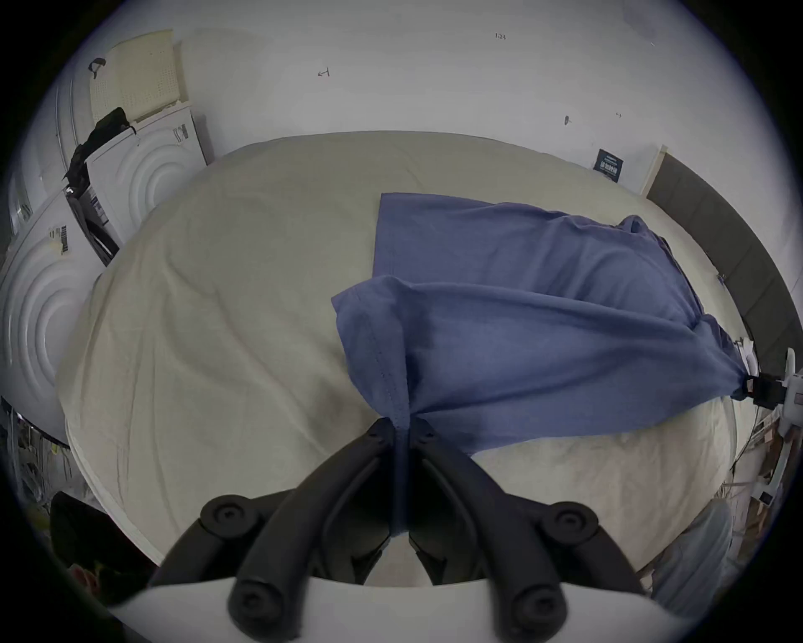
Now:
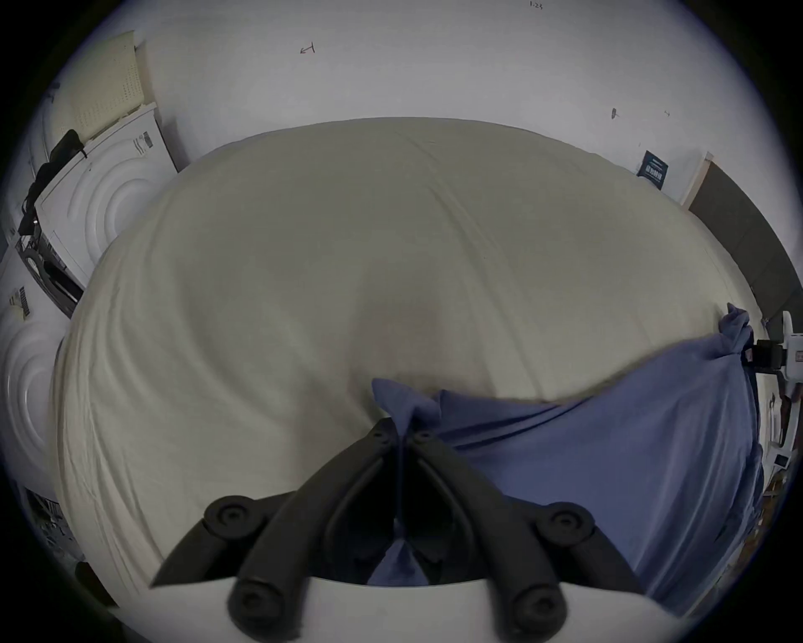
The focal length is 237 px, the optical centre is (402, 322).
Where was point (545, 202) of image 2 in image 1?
[474, 173]
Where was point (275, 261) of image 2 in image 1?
[328, 191]
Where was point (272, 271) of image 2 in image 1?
[328, 194]
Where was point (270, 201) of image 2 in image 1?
[316, 172]
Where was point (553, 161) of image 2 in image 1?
[497, 156]
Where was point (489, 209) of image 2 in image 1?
[436, 175]
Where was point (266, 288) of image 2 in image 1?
[326, 198]
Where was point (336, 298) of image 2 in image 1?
[361, 199]
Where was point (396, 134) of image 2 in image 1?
[389, 142]
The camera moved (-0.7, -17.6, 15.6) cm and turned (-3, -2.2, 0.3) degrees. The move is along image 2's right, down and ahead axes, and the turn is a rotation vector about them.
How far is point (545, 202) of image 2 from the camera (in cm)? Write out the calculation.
Same point in image 1: (474, 173)
Lens distortion: too large to triangulate
Estimated depth ≈ 21.2 cm
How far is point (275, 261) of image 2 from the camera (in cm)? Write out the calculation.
Same point in image 1: (328, 191)
Lens distortion: too large to triangulate
Estimated depth ≈ 16.3 cm
